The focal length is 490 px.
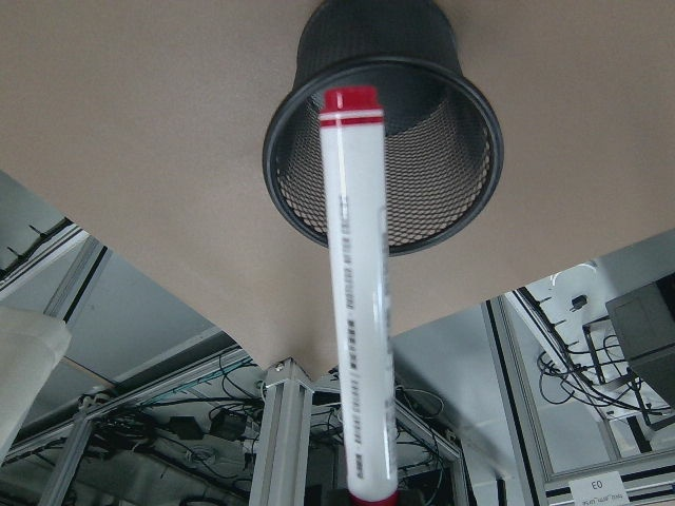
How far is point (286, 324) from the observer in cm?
42.2

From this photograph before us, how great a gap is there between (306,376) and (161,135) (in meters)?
0.251

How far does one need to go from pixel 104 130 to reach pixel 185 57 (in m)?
0.075

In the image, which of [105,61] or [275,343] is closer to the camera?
[105,61]

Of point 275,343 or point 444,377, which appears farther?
point 444,377

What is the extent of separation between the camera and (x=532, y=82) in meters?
0.273

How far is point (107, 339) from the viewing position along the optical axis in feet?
6.132

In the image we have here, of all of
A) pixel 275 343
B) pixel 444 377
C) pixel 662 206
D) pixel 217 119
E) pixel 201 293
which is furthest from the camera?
pixel 444 377

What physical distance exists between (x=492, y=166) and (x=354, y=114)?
0.108m

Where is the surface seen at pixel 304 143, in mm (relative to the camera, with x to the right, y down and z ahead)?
(-17, -56, 248)

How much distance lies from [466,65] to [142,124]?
7.58 inches

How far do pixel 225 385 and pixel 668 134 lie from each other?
1.819 metres

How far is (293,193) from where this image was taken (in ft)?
0.706

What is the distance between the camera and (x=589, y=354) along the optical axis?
1679 mm

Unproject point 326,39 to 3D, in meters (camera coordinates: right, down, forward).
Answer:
(-0.005, -0.093, 0.212)

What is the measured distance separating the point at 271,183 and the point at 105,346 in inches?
76.66

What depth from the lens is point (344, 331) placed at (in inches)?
4.54

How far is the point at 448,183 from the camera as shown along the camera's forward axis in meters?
0.227

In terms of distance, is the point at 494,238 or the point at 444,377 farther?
the point at 444,377

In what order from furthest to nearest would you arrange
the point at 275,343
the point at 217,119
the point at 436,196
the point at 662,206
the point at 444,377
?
the point at 444,377 > the point at 275,343 > the point at 662,206 > the point at 217,119 > the point at 436,196

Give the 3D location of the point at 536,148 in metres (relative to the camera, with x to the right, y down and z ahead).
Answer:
(0.122, -0.066, 0.301)

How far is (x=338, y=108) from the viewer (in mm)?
99

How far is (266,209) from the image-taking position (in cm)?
34.0
